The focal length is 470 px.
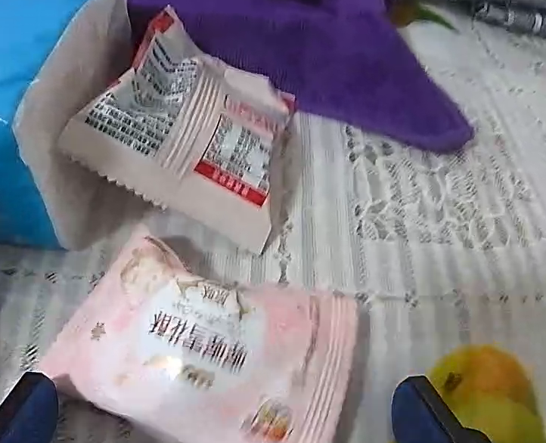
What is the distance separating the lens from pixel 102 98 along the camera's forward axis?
0.414ft

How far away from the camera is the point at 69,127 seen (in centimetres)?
12.0

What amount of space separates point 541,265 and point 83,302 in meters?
0.151

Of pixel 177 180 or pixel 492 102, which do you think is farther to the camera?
pixel 492 102

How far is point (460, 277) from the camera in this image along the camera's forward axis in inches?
5.52

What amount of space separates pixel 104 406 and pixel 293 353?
0.048m

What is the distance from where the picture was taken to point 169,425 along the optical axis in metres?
0.099

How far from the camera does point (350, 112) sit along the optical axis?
17.7cm

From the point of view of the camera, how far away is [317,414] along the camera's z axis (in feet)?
0.345

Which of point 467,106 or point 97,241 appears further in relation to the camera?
point 467,106

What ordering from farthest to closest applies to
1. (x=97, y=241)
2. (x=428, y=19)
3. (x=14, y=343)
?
(x=428, y=19) > (x=97, y=241) > (x=14, y=343)

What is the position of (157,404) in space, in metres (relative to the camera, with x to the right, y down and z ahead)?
(-0.026, 0.042, 0.100)

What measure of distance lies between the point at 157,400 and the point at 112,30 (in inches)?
4.80

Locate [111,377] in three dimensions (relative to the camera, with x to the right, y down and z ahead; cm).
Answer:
(-3.9, 3.8, 10.3)

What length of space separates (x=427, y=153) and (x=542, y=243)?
0.056 m

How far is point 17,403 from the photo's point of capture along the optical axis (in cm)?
8.4

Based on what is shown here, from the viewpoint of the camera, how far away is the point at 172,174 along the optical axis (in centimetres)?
13.1

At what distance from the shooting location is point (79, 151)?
0.122 meters

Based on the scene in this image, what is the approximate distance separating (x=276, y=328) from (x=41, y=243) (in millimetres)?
79

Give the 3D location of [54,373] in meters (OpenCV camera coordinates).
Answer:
(-0.057, 0.040, 0.109)

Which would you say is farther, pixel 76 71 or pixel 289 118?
pixel 289 118

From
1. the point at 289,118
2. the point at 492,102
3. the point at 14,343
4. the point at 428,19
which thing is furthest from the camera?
the point at 428,19

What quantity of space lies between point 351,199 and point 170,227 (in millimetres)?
61
